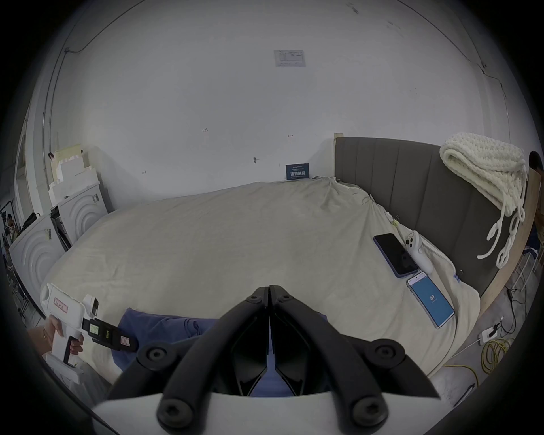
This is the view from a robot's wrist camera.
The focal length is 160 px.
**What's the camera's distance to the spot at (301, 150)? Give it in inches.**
The estimated depth of the spot at (301, 150) from the camera is 43.9 inches.

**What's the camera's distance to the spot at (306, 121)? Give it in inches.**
The estimated depth of the spot at (306, 121) from the camera is 40.1 inches.

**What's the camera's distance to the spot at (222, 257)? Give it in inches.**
The estimated depth of the spot at (222, 257) from the camera is 17.6 inches.

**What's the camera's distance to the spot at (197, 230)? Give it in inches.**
The estimated depth of the spot at (197, 230) from the camera is 23.6 inches.

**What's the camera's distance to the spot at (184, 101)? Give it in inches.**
The estimated depth of the spot at (184, 101) from the camera is 34.4 inches.

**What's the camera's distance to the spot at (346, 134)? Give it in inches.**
The estimated depth of the spot at (346, 134) from the camera is 42.0 inches.

